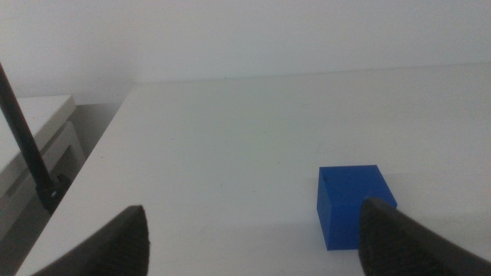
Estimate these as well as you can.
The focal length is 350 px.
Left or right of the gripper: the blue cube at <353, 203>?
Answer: Right
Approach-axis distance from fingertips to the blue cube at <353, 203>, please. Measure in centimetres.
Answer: 13.5cm
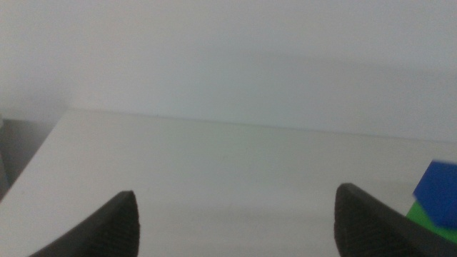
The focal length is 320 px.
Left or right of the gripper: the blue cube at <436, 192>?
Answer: Right
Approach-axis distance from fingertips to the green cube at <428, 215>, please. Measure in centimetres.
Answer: 17.0cm
